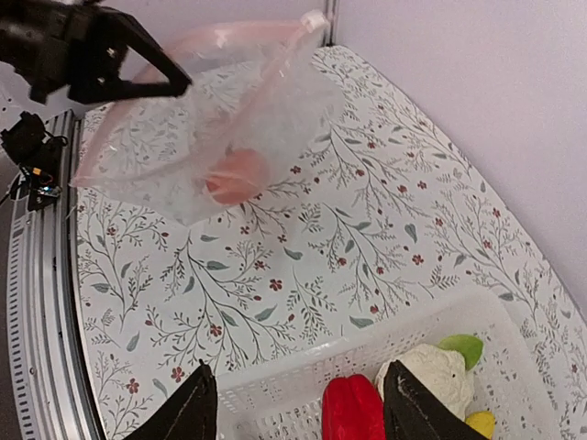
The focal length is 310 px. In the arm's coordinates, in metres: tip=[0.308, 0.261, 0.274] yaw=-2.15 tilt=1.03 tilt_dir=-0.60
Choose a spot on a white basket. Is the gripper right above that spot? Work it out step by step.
White basket: pixel (270, 401)
Spot straight below the gripper: (291, 395)
Error right in the picture ≈ -0.021 m
Error up in the picture ≈ -0.006 m
Picture right, in the arm's axes = (cos(yaw), sin(yaw)) = (cos(-2.15), sin(-2.15)) = (-0.547, -0.837)
Picture up, in the arm's axes = (-sin(yaw), cos(yaw)) = (0.837, -0.547)
Move = error right × picture right + error up × picture up = -0.021 × (-0.547, -0.837) + (-0.006) × (0.837, -0.547) = (0.006, 0.021) m
Goal = tip + move = (0.308, 0.261) + (0.006, 0.021) = (0.314, 0.282) m
Distance to move = √(0.006² + 0.021²) = 0.022 m
Lined up (within 0.02 m)? 0.022 ≥ 0.02, so no
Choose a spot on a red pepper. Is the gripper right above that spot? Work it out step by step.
Red pepper: pixel (351, 401)
Spot straight below the gripper: (291, 395)
Error right in the picture ≈ 0.057 m
Error up in the picture ≈ -0.008 m
Picture right, in the arm's axes = (cos(yaw), sin(yaw)) = (cos(-2.15), sin(-2.15)) = (-0.547, -0.837)
Picture up, in the arm's axes = (-sin(yaw), cos(yaw)) = (0.837, -0.547)
Move = error right × picture right + error up × picture up = 0.057 × (-0.547, -0.837) + (-0.008) × (0.837, -0.547) = (-0.038, -0.043) m
Goal = tip + move = (0.308, 0.261) + (-0.038, -0.043) = (0.270, 0.218) m
Distance to move = √((-0.038)² + (-0.043)²) = 0.057 m
Lined up (within 0.02 m)? 0.057 ≥ 0.02, so no
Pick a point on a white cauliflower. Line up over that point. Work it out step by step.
White cauliflower: pixel (438, 368)
Spot straight below the gripper: (291, 395)
Error right in the picture ≈ 0.146 m
Error up in the picture ≈ 0.013 m
Picture right, in the arm's axes = (cos(yaw), sin(yaw)) = (cos(-2.15), sin(-2.15)) = (-0.547, -0.837)
Picture up, in the arm's axes = (-sin(yaw), cos(yaw)) = (0.837, -0.547)
Move = error right × picture right + error up × picture up = 0.146 × (-0.547, -0.837) + 0.013 × (0.837, -0.547) = (-0.069, -0.129) m
Goal = tip + move = (0.308, 0.261) + (-0.069, -0.129) = (0.239, 0.132) m
Distance to move = √((-0.069)² + (-0.129)²) = 0.146 m
Lined up already (within 0.02 m)? 0.146 ≥ 0.02, so no
